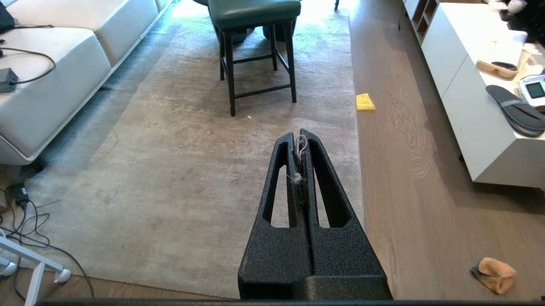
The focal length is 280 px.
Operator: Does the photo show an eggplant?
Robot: No
Operator: Compute the depth of the floor seen at (425, 221) in camera coordinates. (Unit: m)
Robot: Estimated at 1.24 m.
Operator: Which of the point at (133, 33) or the point at (362, 151) is the shorter distance from the camera?
Robot: The point at (362, 151) sits closer.
Operator: Nearer to camera: the point at (362, 55), or the point at (201, 14)?
Robot: Closer: the point at (362, 55)
